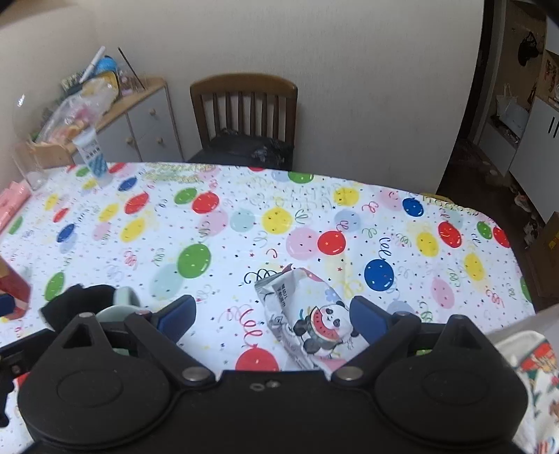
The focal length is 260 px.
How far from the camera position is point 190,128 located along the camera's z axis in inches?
41.90

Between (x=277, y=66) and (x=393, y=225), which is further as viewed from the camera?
(x=277, y=66)

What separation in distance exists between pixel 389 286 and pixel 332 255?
7.8 centimetres

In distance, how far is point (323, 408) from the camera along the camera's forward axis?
4.6 cm

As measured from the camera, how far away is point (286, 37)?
0.72 meters

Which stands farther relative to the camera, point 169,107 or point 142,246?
point 169,107

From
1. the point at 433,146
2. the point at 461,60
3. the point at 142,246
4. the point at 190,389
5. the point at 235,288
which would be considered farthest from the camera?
the point at 433,146

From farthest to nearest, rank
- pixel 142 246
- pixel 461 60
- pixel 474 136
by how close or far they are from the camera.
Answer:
pixel 474 136, pixel 461 60, pixel 142 246

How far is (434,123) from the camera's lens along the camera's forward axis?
2.787 feet

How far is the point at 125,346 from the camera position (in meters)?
0.08

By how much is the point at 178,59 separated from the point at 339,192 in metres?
0.92

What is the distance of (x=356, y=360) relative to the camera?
6.2cm

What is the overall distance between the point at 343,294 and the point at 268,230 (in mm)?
127

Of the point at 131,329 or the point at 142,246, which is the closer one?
the point at 131,329

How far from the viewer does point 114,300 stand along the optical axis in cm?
19.6

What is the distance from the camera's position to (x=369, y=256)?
0.997 ft

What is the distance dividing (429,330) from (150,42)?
121.5 cm

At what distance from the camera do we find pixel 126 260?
0.31 m

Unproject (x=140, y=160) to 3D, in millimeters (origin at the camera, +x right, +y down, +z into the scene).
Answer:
(-493, -288, 845)

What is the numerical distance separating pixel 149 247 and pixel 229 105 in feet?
2.75

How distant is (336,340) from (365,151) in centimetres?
99.0

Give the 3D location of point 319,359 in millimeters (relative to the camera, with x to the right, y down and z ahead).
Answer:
(38, 98, 193)

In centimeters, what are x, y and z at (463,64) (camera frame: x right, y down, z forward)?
(72.9, -66.8, 62.0)
